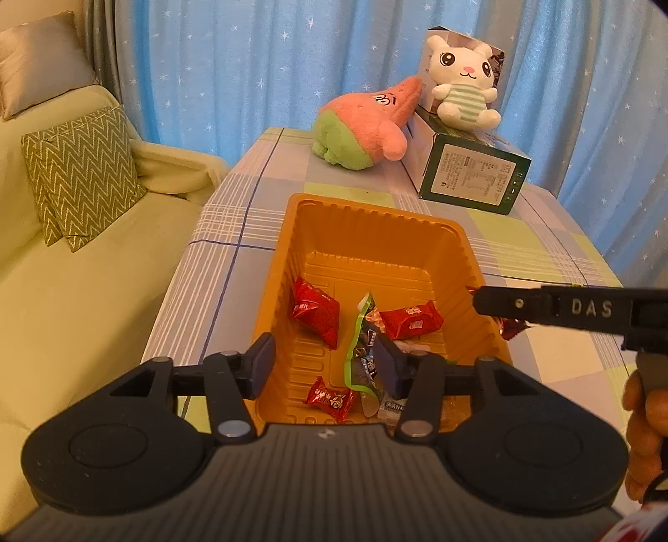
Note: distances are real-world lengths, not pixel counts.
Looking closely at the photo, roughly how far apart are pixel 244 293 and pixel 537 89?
0.92m

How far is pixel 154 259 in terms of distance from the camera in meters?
0.78

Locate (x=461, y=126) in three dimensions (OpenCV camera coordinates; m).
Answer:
(0.230, -0.233, 0.460)

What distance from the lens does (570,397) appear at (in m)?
0.26

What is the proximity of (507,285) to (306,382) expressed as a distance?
31.6 cm

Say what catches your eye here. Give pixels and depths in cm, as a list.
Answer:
- zigzag cushion (79,171): 70.2 cm
- green box (471,175): 49.0 cm
- green-edged wrapper (355,346): 25.5 cm
- white bunny plush (461,81): 42.4 cm
- orange plastic tray (368,233): 36.9 cm

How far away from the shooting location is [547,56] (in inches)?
21.52

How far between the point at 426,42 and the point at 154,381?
2.133ft

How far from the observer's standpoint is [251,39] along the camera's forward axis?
0.75 m

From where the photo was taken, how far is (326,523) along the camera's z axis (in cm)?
3.6

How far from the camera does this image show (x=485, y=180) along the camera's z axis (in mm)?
494

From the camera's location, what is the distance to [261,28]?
0.72 metres

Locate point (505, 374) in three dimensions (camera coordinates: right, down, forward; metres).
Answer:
(0.055, 0.034, 0.080)

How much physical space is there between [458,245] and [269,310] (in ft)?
0.77

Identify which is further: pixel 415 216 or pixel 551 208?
pixel 551 208

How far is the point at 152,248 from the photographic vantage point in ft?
2.67

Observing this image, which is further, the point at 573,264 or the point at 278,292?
the point at 573,264

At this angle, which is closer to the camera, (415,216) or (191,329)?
(191,329)
